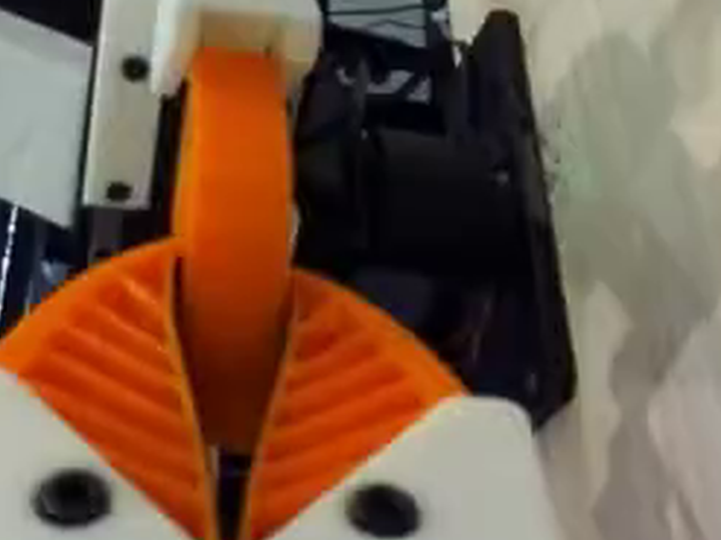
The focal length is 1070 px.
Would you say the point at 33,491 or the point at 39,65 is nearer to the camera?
the point at 33,491

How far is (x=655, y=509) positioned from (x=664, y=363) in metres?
0.05

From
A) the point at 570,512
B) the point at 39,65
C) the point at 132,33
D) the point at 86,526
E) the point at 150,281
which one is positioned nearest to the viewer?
the point at 86,526

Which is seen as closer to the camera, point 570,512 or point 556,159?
point 570,512

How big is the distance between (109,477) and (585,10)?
35.9cm

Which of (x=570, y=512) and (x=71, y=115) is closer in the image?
(x=71, y=115)

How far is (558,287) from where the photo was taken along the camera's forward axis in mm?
444

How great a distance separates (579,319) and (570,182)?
0.06m

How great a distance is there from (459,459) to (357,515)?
0.80 inches

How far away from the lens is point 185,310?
18.0 cm

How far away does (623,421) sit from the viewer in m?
0.39

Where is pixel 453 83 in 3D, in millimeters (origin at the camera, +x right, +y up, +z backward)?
(48, 98, -568)

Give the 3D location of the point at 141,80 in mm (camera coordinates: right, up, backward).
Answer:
(-59, 52, -283)

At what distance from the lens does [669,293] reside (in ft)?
1.22

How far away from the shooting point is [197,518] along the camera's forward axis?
14.6cm

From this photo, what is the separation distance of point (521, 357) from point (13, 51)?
0.24m

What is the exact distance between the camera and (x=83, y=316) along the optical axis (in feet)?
0.56

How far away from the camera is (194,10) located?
0.700ft

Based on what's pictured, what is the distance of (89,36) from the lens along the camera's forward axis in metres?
0.35

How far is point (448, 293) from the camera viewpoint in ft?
1.70

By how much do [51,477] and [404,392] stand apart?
0.185 feet

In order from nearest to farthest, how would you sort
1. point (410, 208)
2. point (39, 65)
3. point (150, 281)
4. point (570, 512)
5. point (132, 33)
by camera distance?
point (150, 281), point (132, 33), point (39, 65), point (570, 512), point (410, 208)

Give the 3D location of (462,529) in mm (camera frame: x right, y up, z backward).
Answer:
(12, -32, -136)
